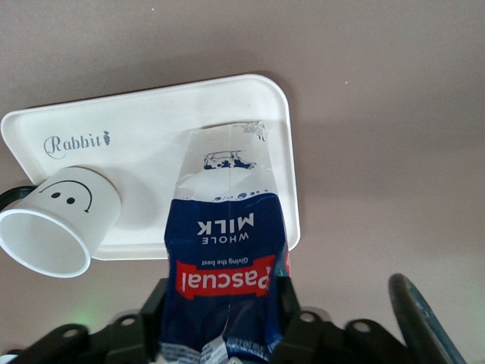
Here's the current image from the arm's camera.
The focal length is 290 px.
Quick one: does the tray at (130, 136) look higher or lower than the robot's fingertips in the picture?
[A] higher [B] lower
[A] higher
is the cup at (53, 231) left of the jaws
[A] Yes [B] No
[A] Yes
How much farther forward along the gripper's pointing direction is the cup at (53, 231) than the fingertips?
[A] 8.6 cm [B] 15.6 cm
[B] 15.6 cm
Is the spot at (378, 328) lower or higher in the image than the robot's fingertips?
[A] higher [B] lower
[B] lower
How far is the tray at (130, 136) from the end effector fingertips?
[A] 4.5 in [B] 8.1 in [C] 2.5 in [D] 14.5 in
[B] 8.1 in
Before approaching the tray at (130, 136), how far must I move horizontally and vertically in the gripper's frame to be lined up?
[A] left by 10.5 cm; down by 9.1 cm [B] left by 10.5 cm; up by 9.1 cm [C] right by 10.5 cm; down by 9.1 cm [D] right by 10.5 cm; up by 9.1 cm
[B] left by 10.5 cm; up by 9.1 cm
